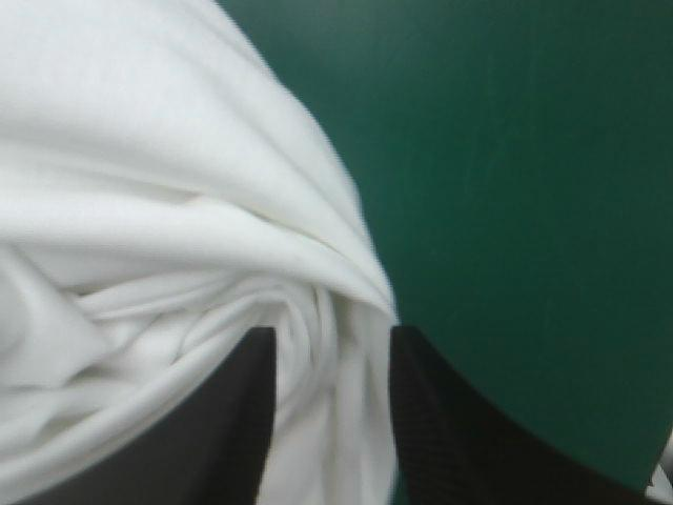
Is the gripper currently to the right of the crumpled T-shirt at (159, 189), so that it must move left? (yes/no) Yes.
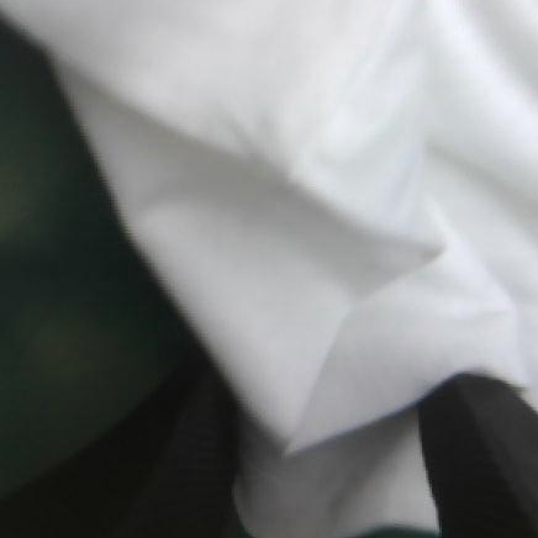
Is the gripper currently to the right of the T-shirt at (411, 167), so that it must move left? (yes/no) No.
